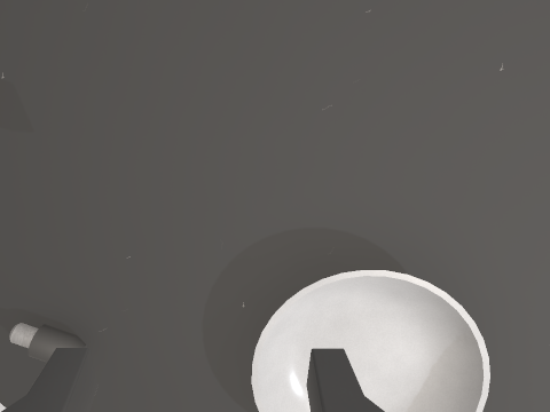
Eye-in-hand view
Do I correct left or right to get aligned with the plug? left
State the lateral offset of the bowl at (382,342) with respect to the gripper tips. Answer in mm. 85 mm right
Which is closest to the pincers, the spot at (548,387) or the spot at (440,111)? the spot at (440,111)
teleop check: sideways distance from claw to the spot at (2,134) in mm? 112 mm left
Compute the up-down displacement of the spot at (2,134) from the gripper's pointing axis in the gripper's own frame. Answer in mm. 21 mm up
